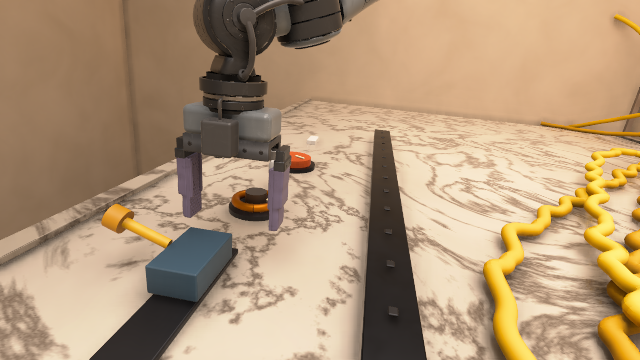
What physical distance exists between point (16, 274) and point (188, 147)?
0.239 metres

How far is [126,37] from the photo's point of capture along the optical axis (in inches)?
90.51

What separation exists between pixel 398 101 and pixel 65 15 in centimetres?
191.0

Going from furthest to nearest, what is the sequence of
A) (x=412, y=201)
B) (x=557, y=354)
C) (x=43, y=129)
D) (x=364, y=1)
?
(x=43, y=129) → (x=412, y=201) → (x=364, y=1) → (x=557, y=354)

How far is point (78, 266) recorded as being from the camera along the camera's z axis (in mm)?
405

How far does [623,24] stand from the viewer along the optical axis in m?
1.845

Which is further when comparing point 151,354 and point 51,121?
point 51,121

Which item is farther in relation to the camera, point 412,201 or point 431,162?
point 431,162

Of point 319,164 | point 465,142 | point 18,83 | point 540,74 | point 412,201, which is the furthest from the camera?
point 540,74

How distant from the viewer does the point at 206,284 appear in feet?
1.196

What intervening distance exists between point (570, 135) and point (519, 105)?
35.3cm

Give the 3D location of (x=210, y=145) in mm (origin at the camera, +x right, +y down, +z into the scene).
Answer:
(-108, -34, 340)

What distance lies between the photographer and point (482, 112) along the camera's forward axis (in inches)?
82.42

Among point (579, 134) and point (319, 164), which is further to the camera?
point (579, 134)

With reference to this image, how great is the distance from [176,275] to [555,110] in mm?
2324

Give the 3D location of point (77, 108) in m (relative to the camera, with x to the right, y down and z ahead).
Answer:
(-1.403, -0.414, 2.004)

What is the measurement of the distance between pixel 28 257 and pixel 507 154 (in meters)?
1.292

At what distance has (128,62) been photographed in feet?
7.714

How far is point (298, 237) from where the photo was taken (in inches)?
20.38

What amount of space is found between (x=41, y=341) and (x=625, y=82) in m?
2.624

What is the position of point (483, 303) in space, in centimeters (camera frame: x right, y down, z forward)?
(19.3, 14.6, 40.9)

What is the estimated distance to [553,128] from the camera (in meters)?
1.993

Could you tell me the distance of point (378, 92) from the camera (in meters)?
2.153
